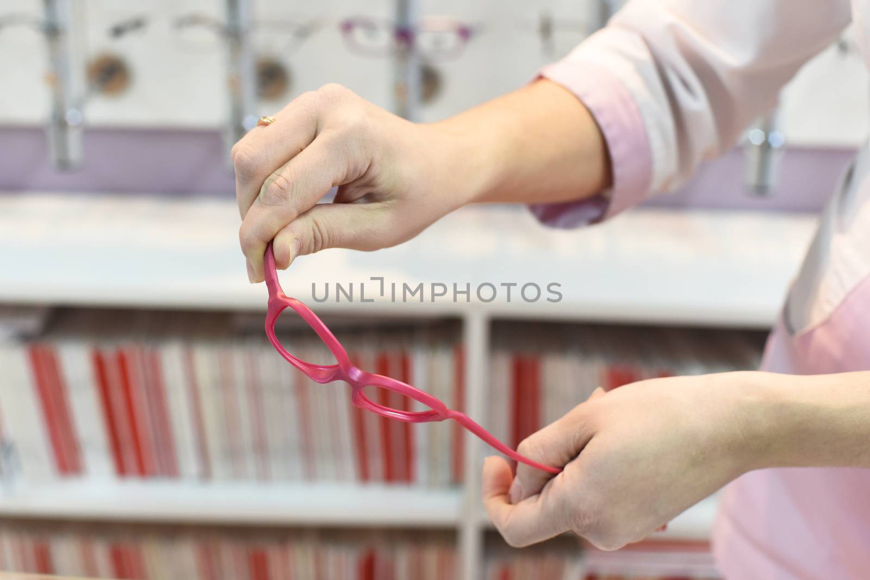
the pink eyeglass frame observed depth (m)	0.753
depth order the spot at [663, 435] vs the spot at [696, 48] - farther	spot at [696, 48]
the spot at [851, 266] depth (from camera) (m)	0.846
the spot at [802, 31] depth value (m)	0.897
